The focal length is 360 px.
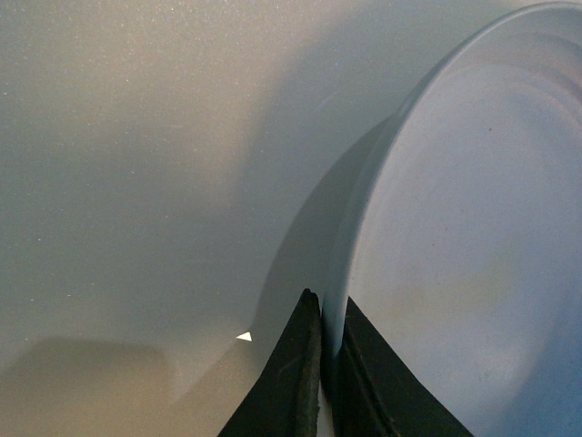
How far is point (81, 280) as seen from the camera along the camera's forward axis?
0.10m

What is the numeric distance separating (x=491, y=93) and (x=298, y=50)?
0.235 feet

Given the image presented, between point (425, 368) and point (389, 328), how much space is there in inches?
0.97

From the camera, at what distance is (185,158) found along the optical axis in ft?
0.35

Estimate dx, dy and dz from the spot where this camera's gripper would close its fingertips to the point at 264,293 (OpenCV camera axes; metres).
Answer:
(-0.017, 0.001, 0.016)

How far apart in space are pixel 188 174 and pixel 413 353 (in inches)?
3.78

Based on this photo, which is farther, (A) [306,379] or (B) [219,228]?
(B) [219,228]

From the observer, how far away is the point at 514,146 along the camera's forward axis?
0.14 m

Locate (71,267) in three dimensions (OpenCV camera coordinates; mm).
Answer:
(-59, 12, 97)

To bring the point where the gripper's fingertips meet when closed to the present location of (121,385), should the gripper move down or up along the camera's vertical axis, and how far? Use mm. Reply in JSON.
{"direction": "down", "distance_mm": 26}

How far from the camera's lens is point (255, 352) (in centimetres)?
11.9

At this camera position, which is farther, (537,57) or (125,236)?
(537,57)

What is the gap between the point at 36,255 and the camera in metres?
0.09

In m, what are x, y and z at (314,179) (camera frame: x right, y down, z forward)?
(0.008, -0.014, 0.121)

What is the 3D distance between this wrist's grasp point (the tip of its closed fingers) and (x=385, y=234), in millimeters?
33

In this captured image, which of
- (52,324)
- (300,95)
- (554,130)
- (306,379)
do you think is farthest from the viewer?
(554,130)

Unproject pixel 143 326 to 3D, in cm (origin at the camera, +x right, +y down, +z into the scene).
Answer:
(-4.3, 3.0, 10.5)

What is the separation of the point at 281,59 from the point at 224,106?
0.03 meters

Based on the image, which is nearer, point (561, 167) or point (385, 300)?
point (385, 300)

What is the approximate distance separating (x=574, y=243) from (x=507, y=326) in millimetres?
55

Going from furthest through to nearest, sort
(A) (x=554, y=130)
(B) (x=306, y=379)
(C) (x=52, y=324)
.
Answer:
1. (A) (x=554, y=130)
2. (C) (x=52, y=324)
3. (B) (x=306, y=379)

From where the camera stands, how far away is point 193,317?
0.11 metres

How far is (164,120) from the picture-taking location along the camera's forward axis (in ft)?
0.34

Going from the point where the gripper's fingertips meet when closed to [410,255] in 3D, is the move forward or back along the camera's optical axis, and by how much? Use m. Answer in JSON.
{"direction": "forward", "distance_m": 0.022}

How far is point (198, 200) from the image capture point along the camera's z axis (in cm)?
10.8

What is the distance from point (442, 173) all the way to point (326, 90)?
5.0 cm

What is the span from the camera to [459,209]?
0.435 feet
